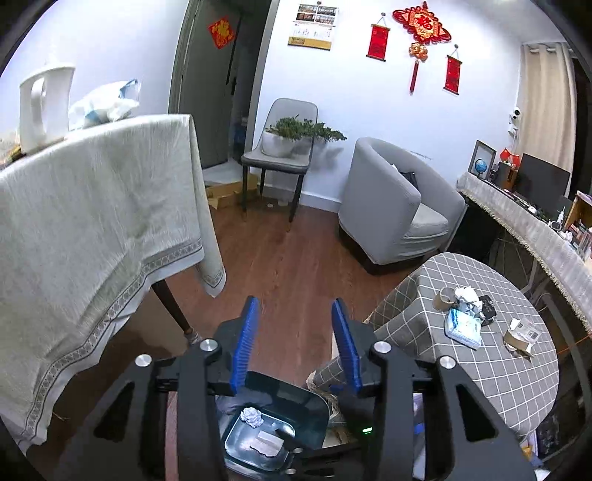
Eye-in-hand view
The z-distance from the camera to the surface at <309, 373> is 70 centimetres.
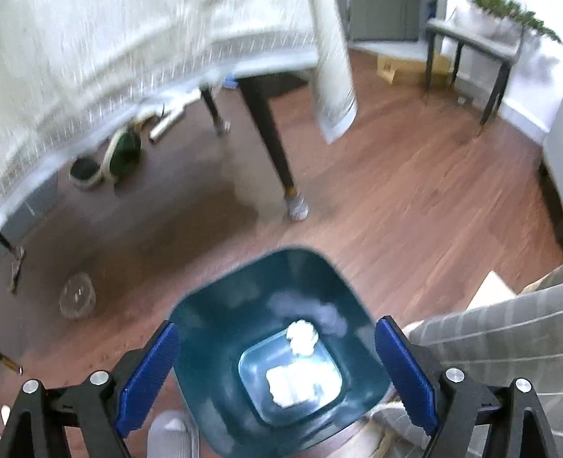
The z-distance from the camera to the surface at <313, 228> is 71 centimetres.
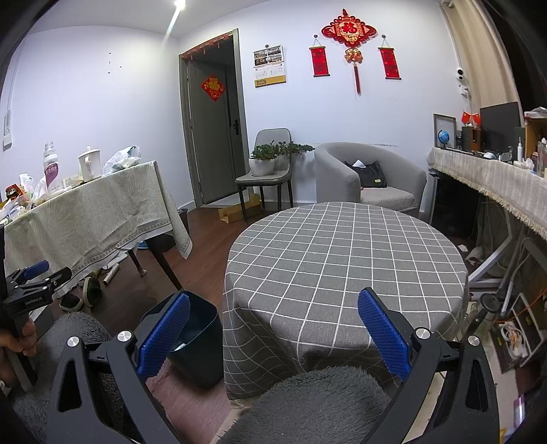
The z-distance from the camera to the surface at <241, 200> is 175 centimetres.
